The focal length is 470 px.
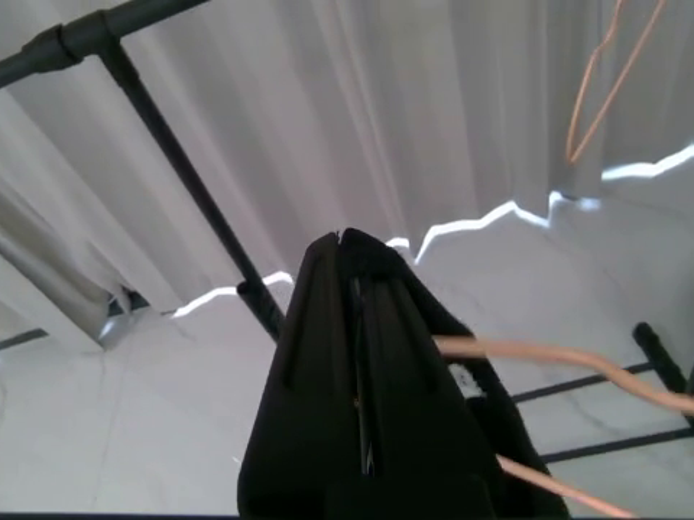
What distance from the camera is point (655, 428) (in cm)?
110.1

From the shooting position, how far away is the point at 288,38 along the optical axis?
3.630 feet

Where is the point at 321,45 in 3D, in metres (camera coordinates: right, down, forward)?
(-0.063, -0.520, 1.136)

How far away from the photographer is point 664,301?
1.289 m

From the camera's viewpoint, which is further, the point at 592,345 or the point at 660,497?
the point at 592,345

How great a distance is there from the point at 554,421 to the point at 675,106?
38.13 inches

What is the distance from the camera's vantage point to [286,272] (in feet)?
5.303

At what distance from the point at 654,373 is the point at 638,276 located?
0.990 ft

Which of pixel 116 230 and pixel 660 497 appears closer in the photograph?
pixel 660 497

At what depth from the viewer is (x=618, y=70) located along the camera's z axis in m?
1.240

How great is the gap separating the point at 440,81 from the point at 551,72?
0.277 meters

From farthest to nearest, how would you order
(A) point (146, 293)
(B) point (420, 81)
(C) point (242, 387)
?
(A) point (146, 293), (C) point (242, 387), (B) point (420, 81)

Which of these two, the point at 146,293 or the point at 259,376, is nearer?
the point at 259,376

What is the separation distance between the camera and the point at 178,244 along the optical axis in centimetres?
153.7

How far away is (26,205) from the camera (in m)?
1.324

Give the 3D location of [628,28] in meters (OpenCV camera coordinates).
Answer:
(0.673, -0.559, 1.192)

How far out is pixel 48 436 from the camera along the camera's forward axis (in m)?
1.473

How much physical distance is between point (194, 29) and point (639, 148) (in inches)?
52.29

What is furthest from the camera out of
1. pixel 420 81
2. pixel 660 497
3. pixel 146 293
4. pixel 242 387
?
pixel 146 293

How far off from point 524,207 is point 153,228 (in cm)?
118.9

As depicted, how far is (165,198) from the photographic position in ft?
4.512

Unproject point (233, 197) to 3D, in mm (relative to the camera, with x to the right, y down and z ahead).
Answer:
(-341, -188, 1388)

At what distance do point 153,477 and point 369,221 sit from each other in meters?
1.014
